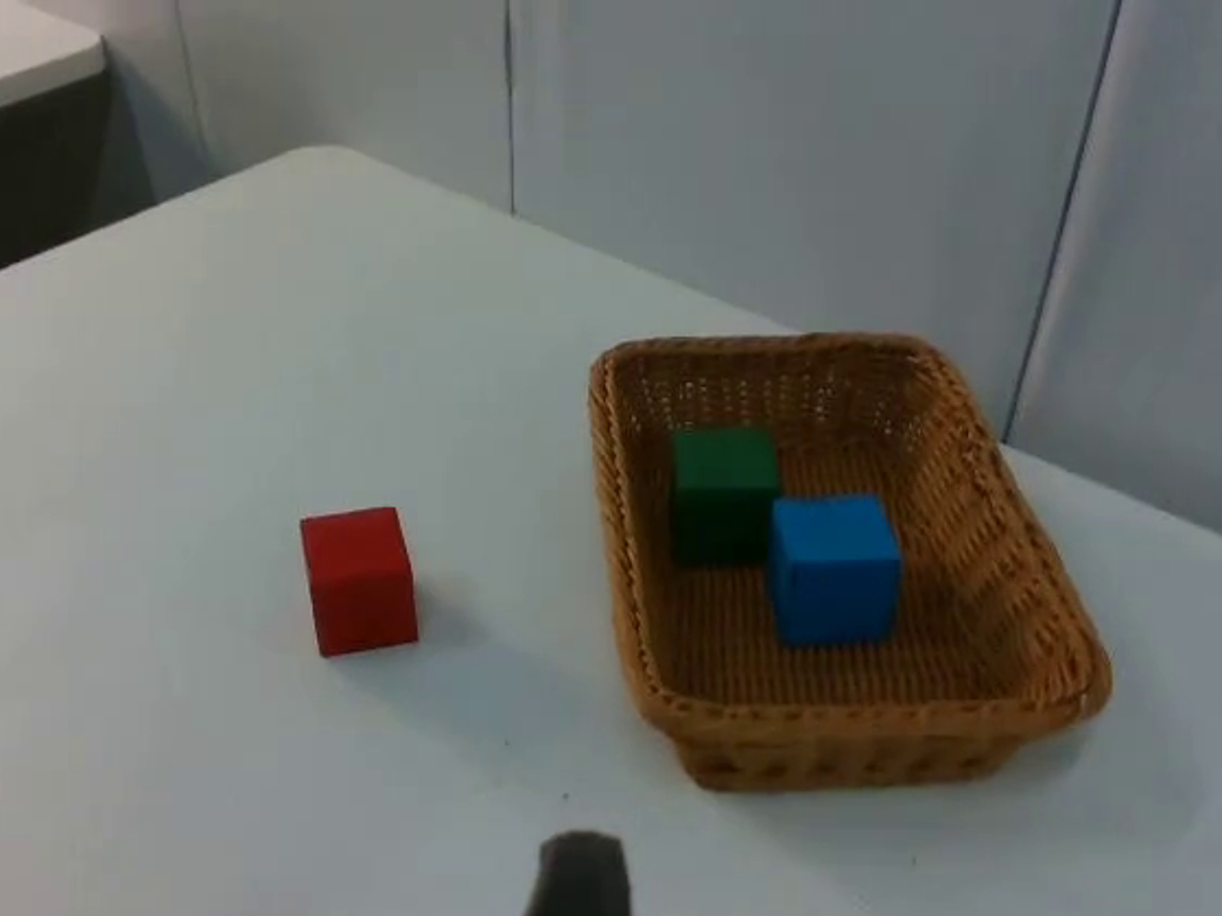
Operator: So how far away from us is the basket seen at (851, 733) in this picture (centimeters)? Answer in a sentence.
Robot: The basket seen at (851, 733) has a depth from the camera of 51.8 centimeters.
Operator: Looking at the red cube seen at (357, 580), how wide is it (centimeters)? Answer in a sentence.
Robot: The real-world width of the red cube seen at (357, 580) is close to 4.7 centimeters.
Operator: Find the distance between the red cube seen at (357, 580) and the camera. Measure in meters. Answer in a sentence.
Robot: The red cube seen at (357, 580) has a depth from the camera of 0.617 meters.
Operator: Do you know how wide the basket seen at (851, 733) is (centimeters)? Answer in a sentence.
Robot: Measured across, the basket seen at (851, 733) comes to 20.0 centimeters.
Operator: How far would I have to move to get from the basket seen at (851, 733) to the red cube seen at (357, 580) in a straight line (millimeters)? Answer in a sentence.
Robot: In the real scene, the basket seen at (851, 733) and the red cube seen at (357, 580) are separated by 234 millimeters, point to point.
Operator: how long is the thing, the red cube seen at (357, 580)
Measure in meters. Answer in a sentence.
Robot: At full length, the red cube seen at (357, 580) measures close to 0.067 meters.
